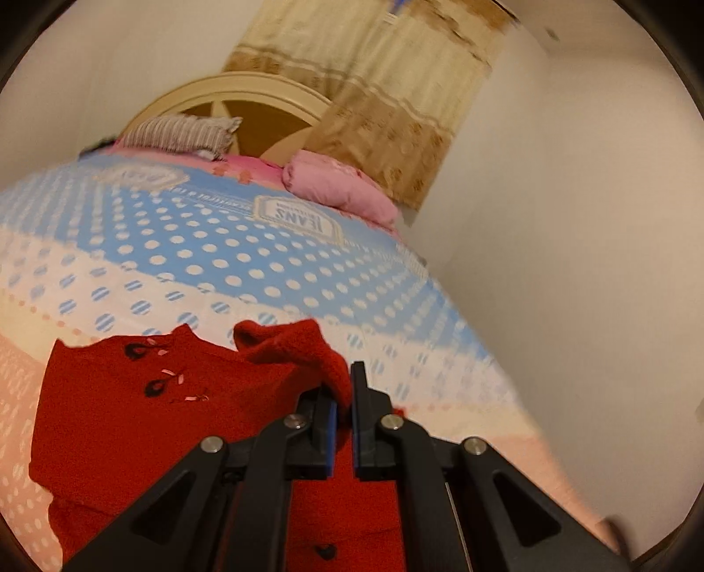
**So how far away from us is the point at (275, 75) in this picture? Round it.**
107 cm

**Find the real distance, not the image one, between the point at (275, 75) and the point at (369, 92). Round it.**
54 cm

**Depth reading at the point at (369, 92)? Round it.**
118 cm

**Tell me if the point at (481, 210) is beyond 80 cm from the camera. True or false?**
true

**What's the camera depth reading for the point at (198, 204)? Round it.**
60 cm

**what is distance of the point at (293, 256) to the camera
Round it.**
58 cm

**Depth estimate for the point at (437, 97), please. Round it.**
123 cm

